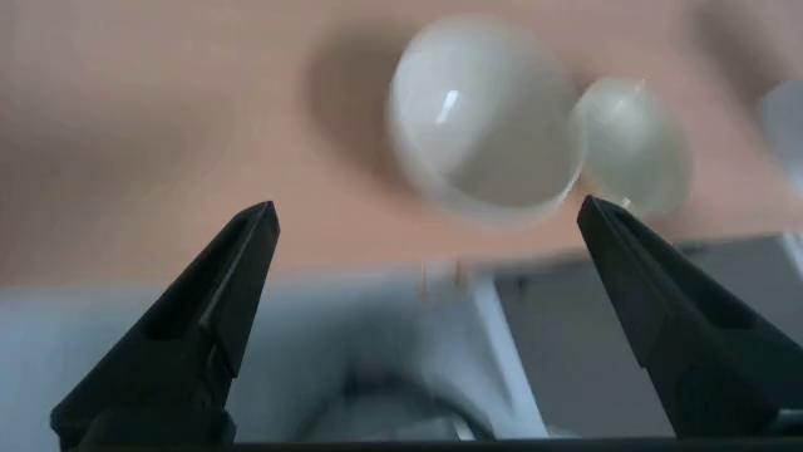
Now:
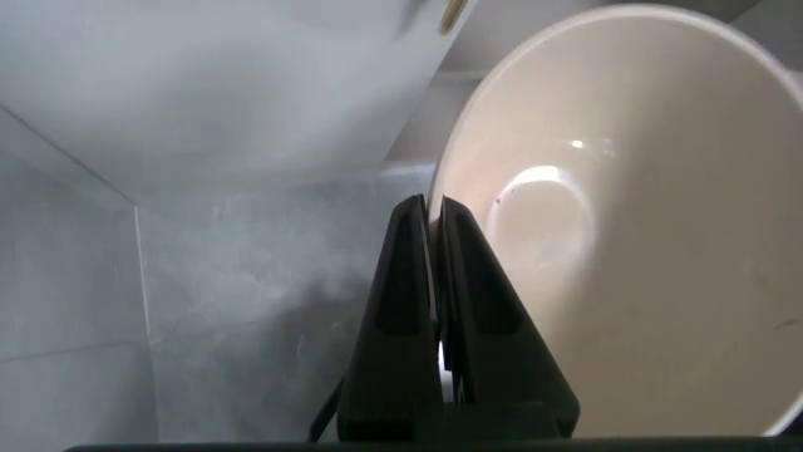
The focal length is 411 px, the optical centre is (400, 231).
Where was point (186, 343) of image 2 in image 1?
out of view
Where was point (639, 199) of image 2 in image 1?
out of view
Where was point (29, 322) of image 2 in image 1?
out of view
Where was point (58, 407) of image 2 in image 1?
out of view
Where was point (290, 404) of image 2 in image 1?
out of view
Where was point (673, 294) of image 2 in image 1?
out of view
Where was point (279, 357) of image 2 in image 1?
out of view
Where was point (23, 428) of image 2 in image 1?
out of view
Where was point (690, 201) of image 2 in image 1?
out of view
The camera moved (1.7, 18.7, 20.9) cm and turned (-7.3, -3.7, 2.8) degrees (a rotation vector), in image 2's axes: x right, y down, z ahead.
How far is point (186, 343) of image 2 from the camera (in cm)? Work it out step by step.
Same point in image 1: out of view, so can't triangulate
Estimated depth ≈ 72.0 cm
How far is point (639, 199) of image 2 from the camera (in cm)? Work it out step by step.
Same point in image 1: out of view, so can't triangulate
Estimated depth ≈ 17.8 cm
